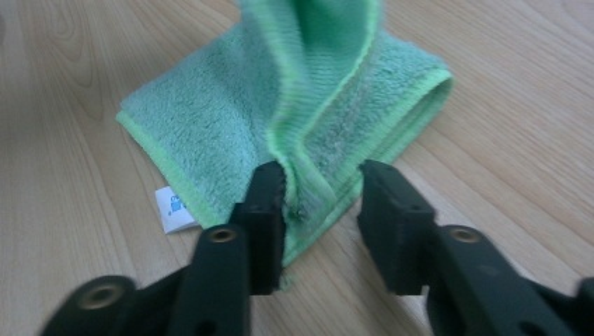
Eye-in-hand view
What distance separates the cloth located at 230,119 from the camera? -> It's 14.9 cm away.
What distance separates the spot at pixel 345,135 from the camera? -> It's 10.8 cm away.
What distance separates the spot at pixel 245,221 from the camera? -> It's 7.2 cm away.
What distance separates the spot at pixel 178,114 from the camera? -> It's 16.1 cm away.
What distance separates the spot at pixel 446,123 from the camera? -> It's 13.5 cm away.
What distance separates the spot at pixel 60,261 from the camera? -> It's 14.3 cm away.
